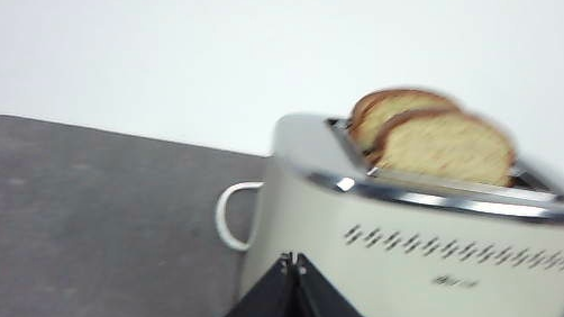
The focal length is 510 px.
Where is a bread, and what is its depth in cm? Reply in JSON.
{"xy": [447, 144], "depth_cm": 35.1}
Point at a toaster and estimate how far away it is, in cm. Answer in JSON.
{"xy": [467, 271], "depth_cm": 34.6}
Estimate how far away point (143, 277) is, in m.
0.48
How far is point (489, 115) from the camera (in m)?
0.88
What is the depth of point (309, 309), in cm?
9.9
